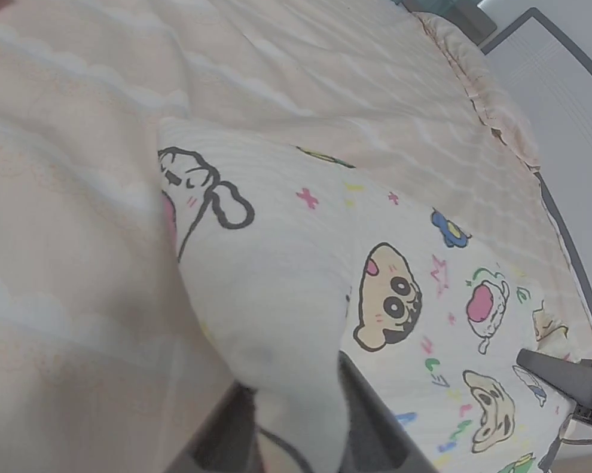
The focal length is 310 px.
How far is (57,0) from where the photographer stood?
15.6cm

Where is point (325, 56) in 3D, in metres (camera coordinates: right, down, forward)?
(0.038, -0.225, 0.347)

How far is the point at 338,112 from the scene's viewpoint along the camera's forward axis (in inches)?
11.86

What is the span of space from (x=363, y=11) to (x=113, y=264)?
74.4 centimetres

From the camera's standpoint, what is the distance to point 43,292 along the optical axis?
0.108 m

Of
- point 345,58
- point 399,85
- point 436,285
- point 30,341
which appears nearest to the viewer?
point 30,341

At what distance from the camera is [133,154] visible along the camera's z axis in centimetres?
15.6

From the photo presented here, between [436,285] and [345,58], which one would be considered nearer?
[436,285]

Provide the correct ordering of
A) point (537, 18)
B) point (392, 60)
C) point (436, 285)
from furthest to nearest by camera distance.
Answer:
point (537, 18) → point (392, 60) → point (436, 285)

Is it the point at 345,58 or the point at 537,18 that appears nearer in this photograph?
the point at 345,58

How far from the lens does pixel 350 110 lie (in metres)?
0.320

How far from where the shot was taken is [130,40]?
18.4 centimetres

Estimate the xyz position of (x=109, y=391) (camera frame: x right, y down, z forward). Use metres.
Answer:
(-0.074, 0.064, 0.108)

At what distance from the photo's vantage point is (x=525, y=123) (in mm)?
876

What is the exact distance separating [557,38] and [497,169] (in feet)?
3.243

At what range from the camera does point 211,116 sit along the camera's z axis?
0.200 metres

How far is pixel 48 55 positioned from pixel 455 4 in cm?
189.6

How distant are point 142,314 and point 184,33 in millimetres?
228

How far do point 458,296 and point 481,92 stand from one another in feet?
3.087

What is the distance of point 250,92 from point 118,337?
20.5 cm

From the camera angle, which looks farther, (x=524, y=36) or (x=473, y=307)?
(x=524, y=36)

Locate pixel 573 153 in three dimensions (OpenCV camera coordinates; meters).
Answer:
(1.007, -0.265, 0.859)

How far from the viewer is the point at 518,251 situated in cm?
48.6
